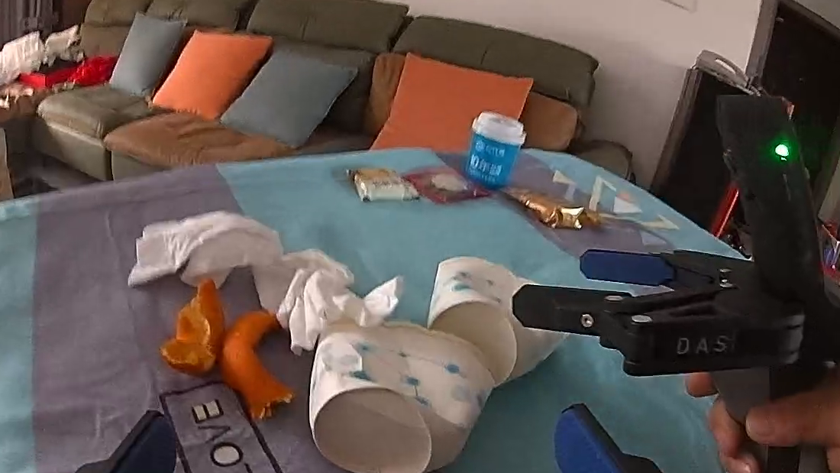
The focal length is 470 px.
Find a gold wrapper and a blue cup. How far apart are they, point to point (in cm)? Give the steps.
Gold wrapper: at (560, 217), depth ≈ 43.8 cm
Blue cup: at (497, 137), depth ≈ 46.6 cm
Offset across the image ≈ 10.4 cm
Depth offset = 46.6 - 43.8 = 2.8 cm
Straight-line distance = sqrt(offset across the image^2 + depth offset^2) = sqrt(10.4^2 + 2.8^2) = 10.8 cm
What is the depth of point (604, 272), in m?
0.253
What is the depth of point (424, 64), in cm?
140.3
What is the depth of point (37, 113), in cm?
175.0
